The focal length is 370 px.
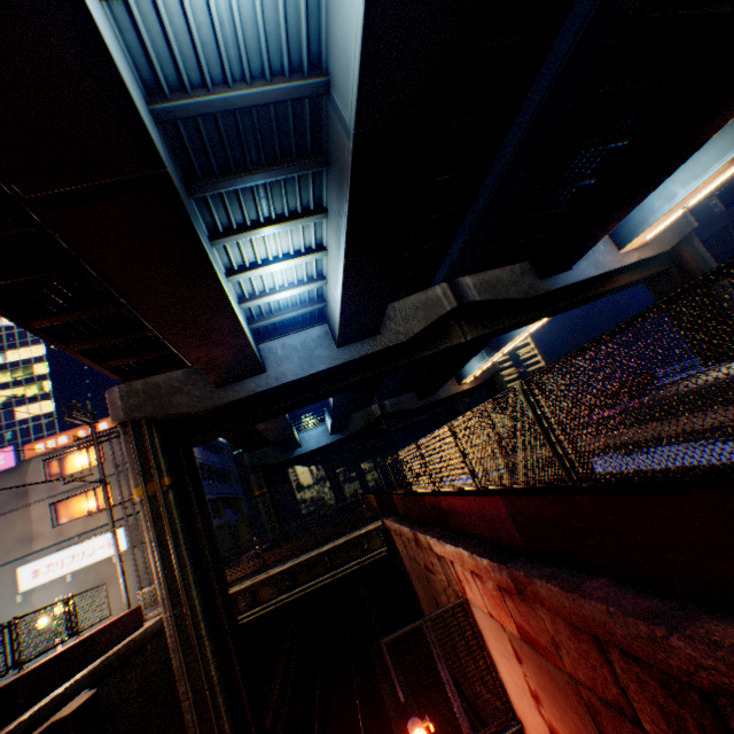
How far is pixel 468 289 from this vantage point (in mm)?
18438

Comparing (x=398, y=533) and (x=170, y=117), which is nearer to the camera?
(x=170, y=117)

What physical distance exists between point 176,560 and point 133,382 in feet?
23.6

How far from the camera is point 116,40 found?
5199 millimetres

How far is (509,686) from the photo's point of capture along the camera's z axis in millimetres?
7484

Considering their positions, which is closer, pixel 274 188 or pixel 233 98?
pixel 233 98

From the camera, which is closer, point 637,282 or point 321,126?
point 321,126

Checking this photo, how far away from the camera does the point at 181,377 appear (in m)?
15.5

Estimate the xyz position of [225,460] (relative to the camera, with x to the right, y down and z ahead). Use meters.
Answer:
(-15.14, 9.99, 39.22)

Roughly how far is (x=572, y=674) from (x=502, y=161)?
15.2 meters

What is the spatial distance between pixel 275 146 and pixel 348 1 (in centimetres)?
331

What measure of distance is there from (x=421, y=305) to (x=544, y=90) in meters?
9.01

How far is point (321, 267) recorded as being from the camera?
527 inches

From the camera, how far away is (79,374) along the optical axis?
54.0 metres

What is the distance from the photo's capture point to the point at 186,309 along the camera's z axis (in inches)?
384

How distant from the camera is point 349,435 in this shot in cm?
4141

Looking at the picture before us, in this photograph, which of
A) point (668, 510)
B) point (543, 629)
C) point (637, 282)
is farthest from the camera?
point (637, 282)

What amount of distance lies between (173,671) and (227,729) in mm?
3546

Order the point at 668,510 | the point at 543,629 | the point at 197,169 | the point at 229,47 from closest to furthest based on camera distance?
the point at 668,510, the point at 543,629, the point at 229,47, the point at 197,169

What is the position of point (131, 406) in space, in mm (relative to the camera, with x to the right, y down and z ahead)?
(-9548, 1603, 14867)

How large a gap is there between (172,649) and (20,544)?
18052mm

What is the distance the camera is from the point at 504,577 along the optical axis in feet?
17.4

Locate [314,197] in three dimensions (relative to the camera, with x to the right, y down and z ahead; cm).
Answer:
(-144, -467, 1014)
